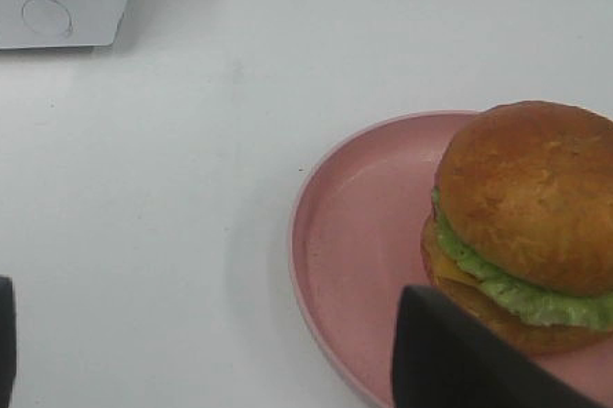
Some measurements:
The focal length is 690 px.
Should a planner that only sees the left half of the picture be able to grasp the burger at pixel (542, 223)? no
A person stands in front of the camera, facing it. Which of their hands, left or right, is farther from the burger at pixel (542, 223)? right
